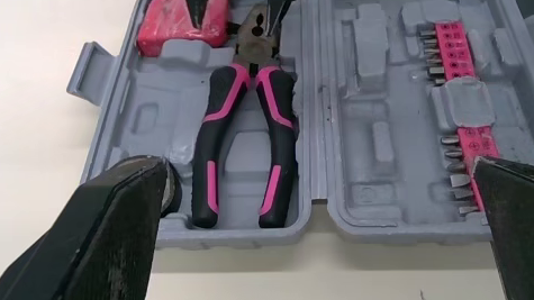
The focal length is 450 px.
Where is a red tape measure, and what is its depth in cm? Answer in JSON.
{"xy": [165, 20], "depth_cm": 28.8}
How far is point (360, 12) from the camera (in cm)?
27.8
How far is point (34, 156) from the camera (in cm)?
25.4
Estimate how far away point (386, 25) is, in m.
0.27
